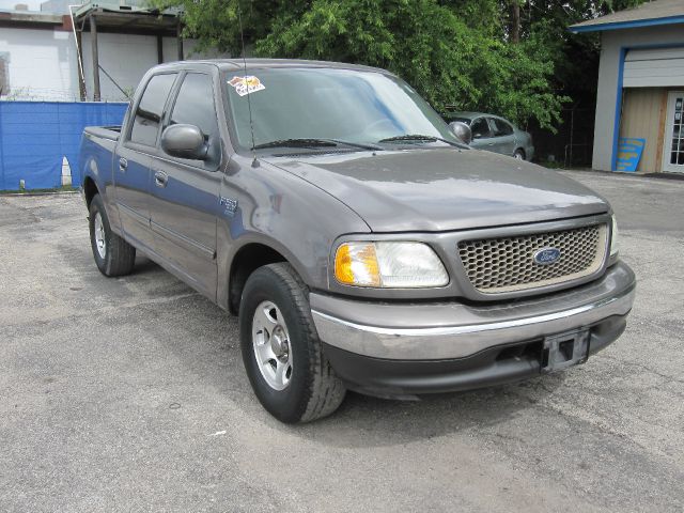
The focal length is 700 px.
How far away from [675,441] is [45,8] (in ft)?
75.5

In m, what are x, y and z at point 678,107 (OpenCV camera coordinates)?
(8.83, -3.92, 18.34)

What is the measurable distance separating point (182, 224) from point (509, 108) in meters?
16.8

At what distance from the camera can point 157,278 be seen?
673 centimetres

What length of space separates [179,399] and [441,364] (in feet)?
5.59

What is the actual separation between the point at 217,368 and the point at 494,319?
204cm

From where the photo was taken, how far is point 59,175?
14.0 metres

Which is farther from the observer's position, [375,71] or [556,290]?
[375,71]

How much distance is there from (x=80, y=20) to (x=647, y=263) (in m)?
17.6

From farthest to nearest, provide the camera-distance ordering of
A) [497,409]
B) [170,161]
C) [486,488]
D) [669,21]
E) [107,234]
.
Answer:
[669,21]
[107,234]
[170,161]
[497,409]
[486,488]

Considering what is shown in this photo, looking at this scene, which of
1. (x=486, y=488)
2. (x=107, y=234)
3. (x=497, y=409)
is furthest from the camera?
(x=107, y=234)

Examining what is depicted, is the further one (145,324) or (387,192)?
(145,324)

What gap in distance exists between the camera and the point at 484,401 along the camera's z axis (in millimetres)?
3908

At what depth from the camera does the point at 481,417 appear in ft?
12.2

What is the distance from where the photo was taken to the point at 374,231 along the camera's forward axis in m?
3.05

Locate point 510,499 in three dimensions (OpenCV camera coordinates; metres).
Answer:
(0.72, 1.03, 2.97)

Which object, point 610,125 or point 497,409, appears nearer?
point 497,409

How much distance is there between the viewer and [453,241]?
305cm

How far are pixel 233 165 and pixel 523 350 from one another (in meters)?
1.88

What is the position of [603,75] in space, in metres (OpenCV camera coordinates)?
(7.35, -5.09, 19.62)

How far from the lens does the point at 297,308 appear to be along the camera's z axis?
10.7 feet

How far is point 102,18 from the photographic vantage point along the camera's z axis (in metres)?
19.4

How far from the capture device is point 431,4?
16422 millimetres
